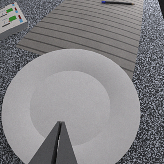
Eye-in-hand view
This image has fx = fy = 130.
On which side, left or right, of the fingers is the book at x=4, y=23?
left

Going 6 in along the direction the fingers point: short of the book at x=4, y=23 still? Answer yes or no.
Yes.

